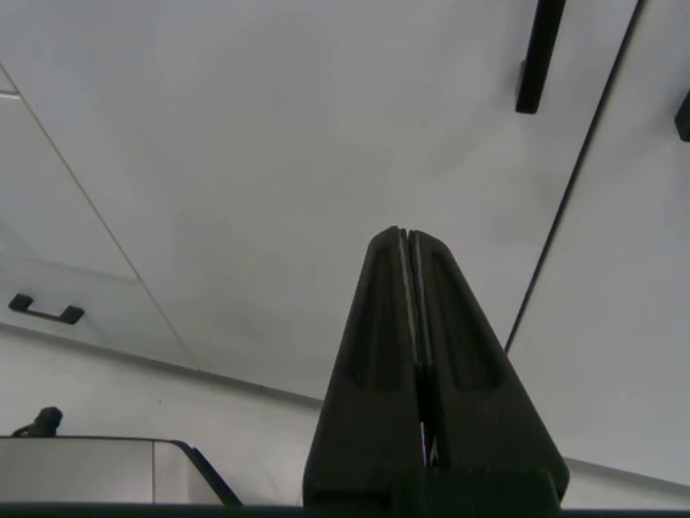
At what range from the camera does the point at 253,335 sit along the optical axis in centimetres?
58.4

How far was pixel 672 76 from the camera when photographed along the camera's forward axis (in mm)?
238

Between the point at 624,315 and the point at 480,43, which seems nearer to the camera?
the point at 480,43

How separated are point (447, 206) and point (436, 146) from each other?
0.05 metres

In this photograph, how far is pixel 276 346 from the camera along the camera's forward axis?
59.2 centimetres

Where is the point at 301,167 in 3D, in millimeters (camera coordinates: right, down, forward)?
(-32, -67, 353)

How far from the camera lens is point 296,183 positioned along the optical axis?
1.202 feet

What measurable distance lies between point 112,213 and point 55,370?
51.5 cm

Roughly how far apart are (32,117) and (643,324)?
20.82 inches

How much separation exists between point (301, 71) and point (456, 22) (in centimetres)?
9.7

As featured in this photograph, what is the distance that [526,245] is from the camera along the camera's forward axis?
0.36 m

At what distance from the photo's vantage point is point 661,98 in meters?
0.25

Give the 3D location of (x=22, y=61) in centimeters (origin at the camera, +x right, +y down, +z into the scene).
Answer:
(-22.4, -13.8, 33.9)

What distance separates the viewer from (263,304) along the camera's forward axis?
0.52 metres

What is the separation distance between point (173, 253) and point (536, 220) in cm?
34.4

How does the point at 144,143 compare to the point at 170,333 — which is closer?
the point at 144,143

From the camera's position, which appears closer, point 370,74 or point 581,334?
point 370,74

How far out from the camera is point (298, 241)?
0.42 m

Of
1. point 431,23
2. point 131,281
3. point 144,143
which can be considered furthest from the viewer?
point 131,281

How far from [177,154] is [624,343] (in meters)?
0.42

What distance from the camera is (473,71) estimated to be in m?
0.27

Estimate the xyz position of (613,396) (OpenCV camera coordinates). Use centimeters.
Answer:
(28.9, 14.8, 48.8)

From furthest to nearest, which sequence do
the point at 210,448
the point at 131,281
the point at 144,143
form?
1. the point at 210,448
2. the point at 131,281
3. the point at 144,143
